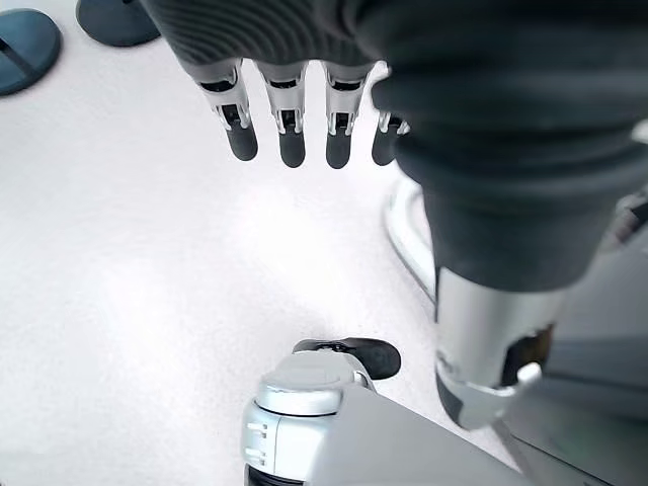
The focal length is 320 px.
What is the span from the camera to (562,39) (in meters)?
0.069

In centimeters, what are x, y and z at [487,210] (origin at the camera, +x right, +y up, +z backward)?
(4.8, 1.6, -9.8)

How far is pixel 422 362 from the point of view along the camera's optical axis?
1.848ft

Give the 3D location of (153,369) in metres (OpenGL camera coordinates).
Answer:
(-0.314, -0.191, -0.562)

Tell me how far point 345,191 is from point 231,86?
497mm

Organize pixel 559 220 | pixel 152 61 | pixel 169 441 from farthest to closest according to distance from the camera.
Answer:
1. pixel 152 61
2. pixel 169 441
3. pixel 559 220

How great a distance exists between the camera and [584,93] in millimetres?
73

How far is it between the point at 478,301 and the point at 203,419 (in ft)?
1.833

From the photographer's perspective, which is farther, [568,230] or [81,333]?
[81,333]

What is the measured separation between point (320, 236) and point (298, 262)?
0.226 ft

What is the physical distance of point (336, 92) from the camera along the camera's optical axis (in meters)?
0.182

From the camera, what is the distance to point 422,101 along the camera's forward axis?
9.0 centimetres

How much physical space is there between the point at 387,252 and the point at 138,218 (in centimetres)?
50.0

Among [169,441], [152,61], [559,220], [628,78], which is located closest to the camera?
[628,78]

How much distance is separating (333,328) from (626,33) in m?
0.544

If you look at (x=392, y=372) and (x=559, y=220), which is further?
(x=392, y=372)

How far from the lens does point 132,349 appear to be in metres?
0.570

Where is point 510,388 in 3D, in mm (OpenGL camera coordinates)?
(86, -61, -153)

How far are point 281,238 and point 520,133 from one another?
1.847 feet

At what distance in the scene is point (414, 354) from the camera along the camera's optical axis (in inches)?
22.30

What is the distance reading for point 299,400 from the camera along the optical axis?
246 millimetres

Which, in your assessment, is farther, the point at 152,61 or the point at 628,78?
the point at 152,61

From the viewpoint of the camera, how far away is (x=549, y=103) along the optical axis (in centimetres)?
7.5
